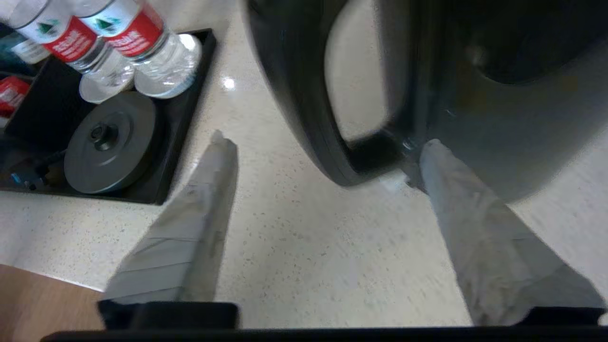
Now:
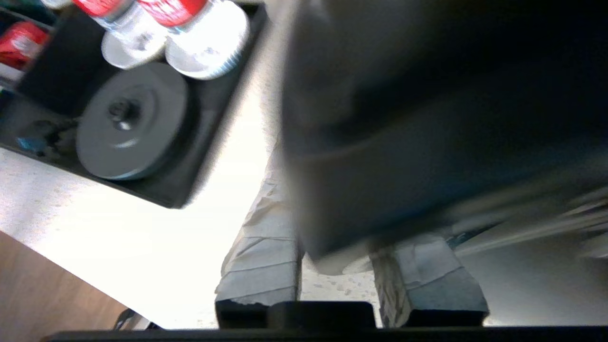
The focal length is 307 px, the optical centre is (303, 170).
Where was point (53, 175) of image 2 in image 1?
[45, 205]
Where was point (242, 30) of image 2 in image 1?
[196, 53]
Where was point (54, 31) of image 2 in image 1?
[35, 79]
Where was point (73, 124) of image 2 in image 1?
[60, 156]
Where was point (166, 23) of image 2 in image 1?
[129, 54]
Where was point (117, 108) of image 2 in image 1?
[96, 132]
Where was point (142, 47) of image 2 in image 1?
[114, 83]
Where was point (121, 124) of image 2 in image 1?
[102, 146]
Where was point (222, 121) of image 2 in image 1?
[188, 128]
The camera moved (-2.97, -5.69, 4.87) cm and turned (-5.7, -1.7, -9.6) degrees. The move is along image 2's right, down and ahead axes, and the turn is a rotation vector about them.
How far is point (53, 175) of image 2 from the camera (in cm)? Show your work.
Match in image 1: (45, 205)
Lens distortion: small
Without the rotation = (45, 205) rotated by (5.7, 1.7, 9.6) degrees = (60, 132)
Parallax in y = 132 - 175 = -43 px
Pixels from centre = 132 - 170 = -38 px
Depth = (focal length × move down - pixels from centre × move ahead) / parallax = (307 × (-5.69) - (-38) × 4.87) / (-43) = (-1746.83 - (-185.06)) / (-43) = -1561.77 / (-43) = 36.3 cm
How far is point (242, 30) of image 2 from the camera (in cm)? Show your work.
Match in image 1: (196, 53)
Lens distortion: small
Without the rotation = (196, 53) rotated by (5.7, 1.7, 9.6) degrees = (226, 1)
Parallax in y = 1 - 30 = -29 px
Pixels from centre = 1 - 170 = -169 px
Depth = (focal length × move down - pixels from centre × move ahead) / parallax = (307 × (-5.69) - (-169) × 4.87) / (-29) = (-1746.83 - (-823.03)) / (-29) = -923.8 / (-29) = 31.9 cm
